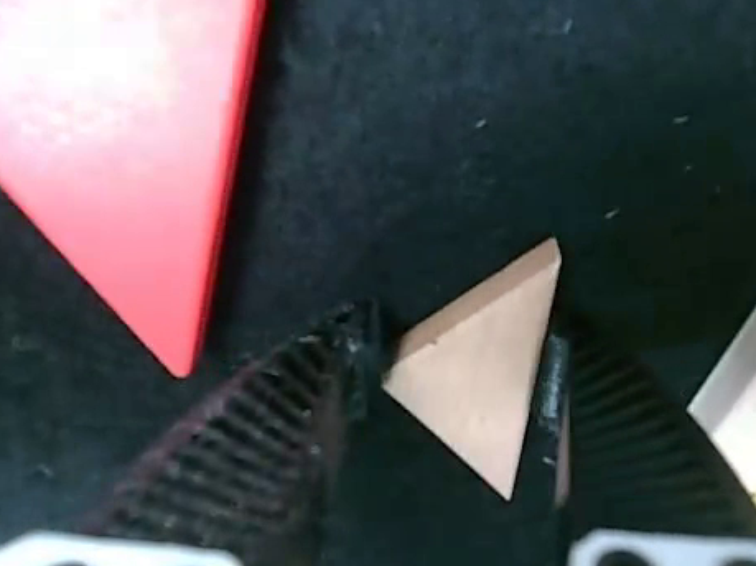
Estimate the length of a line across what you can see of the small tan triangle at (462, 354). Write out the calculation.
True size ≈ 2.2 cm
Endpoints: (401, 341), (536, 370)
Apparent size = √((536 - 401)² + (370 - 341)²) = 138 px
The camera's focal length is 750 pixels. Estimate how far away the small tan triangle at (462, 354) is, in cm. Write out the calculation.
Distance = focal length × true size / apparent size = 750 × 2.2 / 138 = 12.0 cm
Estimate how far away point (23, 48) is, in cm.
9.3
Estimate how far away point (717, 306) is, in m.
0.118
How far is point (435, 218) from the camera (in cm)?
11.1
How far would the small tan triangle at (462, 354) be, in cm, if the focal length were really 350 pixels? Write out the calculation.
Distance = focal length × true size / apparent size = 350 × 2.2 / 138 = 5.6 cm
